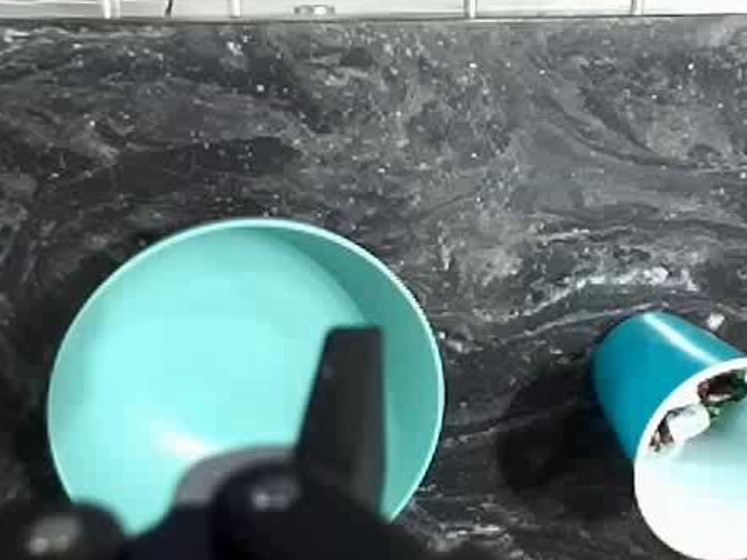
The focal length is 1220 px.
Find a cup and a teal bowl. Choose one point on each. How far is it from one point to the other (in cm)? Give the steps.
Cup: at (726, 420), depth ≈ 61.3 cm
Teal bowl: at (192, 342), depth ≈ 57.7 cm
Difference across the image ≈ 26.2 cm
Depth difference = 61.3 - 57.7 = 3.6 cm
Straight-line distance = √(difference across the image² + depth difference²) = √(26.2² + 3.6²) = 26.4 cm
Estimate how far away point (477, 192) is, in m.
0.598
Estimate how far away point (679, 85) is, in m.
0.607
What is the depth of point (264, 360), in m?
0.588
